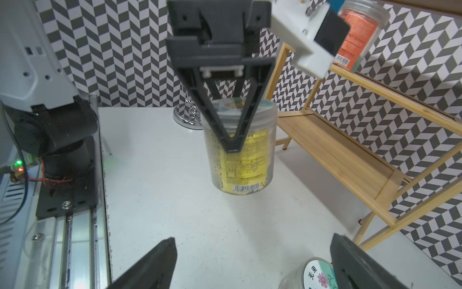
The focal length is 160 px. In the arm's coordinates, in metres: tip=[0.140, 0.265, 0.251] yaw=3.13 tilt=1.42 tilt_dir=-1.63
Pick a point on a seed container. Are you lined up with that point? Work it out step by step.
Seed container: at (242, 163)
Where the gripper would land if lowered vertically: below the picture
Offset right in the picture ≈ 0.000 m
Offset up in the picture ≈ 0.078 m
Picture right, in the arm's axes = (cos(yaw), sin(yaw)) = (cos(3.13), sin(3.13)) = (-1.000, 0.012)
Picture up, in the arm's axes = (-sin(yaw), cos(yaw)) = (-0.012, -1.000)
Move = offset right × picture right + offset up × picture up = 0.000 × (-1.000, 0.012) + 0.078 × (-0.012, -1.000) = (-0.001, -0.078) m
Target = tip + move = (0.140, 0.265) + (-0.001, -0.078) = (0.139, 0.187) m
Length of the move = √((-0.001)² + (-0.078)²) = 0.078 m
Lined up (within 0.02 m)? 0.078 ≥ 0.02, so no
